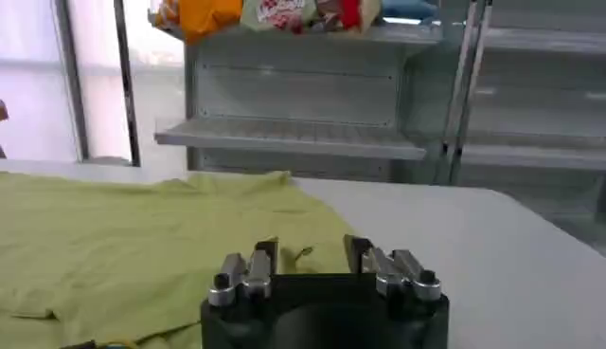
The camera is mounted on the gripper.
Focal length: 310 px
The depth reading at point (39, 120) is 1675 mm.
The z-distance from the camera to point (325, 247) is 303 mm.
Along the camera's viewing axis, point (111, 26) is 1484 mm out.
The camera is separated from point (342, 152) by 1035 mm.
